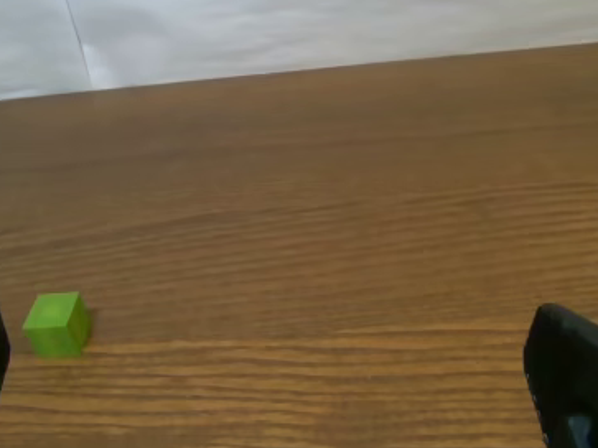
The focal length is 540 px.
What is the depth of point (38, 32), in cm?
62.5
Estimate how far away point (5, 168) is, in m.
0.52
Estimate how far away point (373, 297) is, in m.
0.33
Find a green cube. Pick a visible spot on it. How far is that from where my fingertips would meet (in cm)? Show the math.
Where the fingertips would meet: at (264, 331), depth ~ 9.9 cm
Green cube: at (58, 318), depth ~ 31.8 cm
Ahead = object depth - fingertip depth = 31.8 - 9.9 = 21.9 cm
Right of the fingertips ~ -12.1 cm
Down from the fingertips ~ 6.0 cm
Total distance = sqrt(ahead**2 + right**2 + down**2) = sqrt(21.9**2 + (-12.1)**2 + 6.0**2) = 25.7 cm
